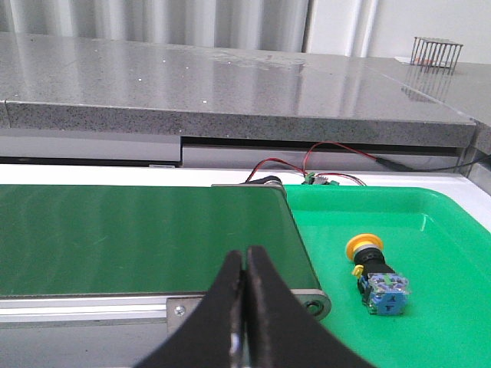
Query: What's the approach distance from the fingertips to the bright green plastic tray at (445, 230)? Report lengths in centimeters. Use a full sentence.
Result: The forward distance from the fingertips along the tool axis to the bright green plastic tray at (445, 230) is 31.0 cm.
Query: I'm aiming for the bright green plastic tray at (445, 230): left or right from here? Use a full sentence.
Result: With the gripper as reference, the bright green plastic tray at (445, 230) sits to the right.
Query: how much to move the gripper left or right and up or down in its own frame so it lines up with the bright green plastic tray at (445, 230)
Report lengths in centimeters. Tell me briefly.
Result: It's 23.8 cm to the right and 15.2 cm down.
